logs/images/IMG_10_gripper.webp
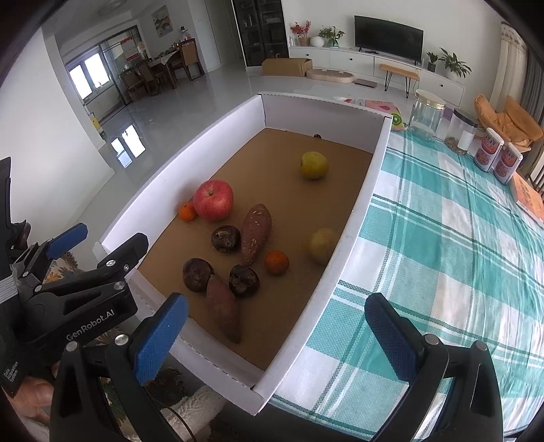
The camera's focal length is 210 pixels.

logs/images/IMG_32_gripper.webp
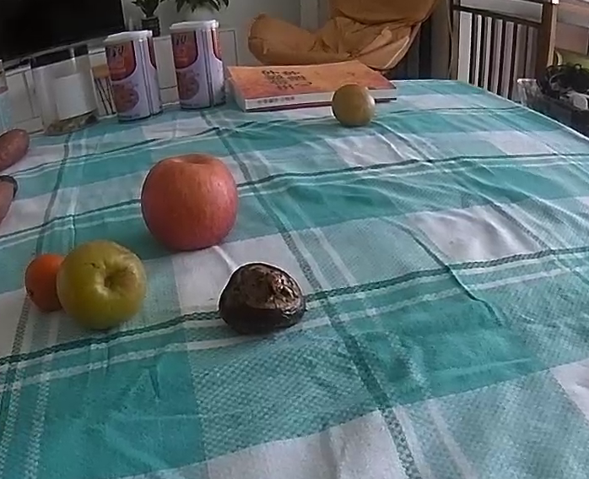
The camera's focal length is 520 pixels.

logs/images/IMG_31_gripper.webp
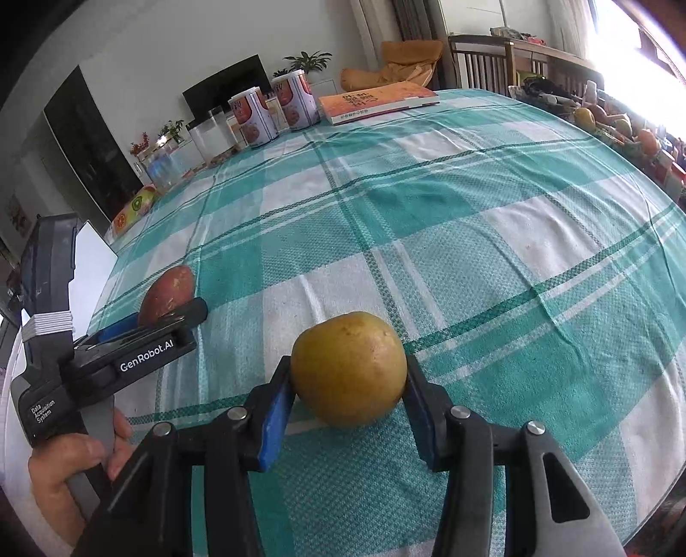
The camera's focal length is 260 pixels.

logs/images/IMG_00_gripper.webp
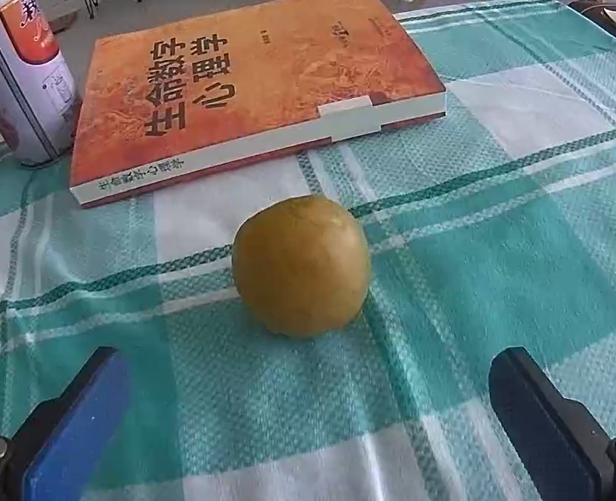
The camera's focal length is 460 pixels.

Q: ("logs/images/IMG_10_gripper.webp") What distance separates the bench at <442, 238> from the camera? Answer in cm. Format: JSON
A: {"estimate_cm": 27.6}
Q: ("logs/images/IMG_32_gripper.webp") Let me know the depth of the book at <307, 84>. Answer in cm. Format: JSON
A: {"estimate_cm": 68.4}
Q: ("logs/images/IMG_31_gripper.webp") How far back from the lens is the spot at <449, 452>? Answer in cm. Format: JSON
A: {"estimate_cm": 6.1}
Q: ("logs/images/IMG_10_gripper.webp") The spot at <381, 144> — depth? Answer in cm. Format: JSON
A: {"estimate_cm": 26.5}
